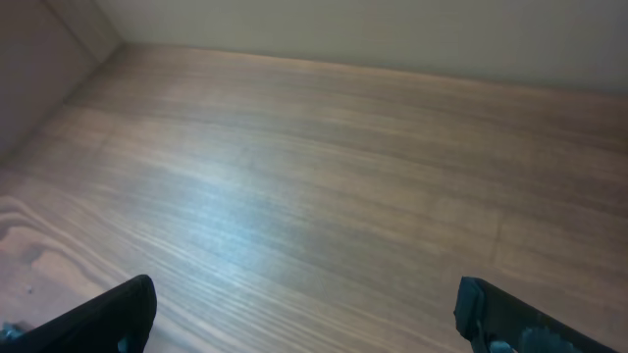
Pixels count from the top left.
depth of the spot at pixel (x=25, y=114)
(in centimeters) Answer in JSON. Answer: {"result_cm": 81.9}
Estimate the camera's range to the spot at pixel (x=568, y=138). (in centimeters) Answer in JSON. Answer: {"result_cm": 54.1}
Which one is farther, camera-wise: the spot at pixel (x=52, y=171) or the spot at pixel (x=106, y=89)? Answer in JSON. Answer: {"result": "spot at pixel (x=106, y=89)"}
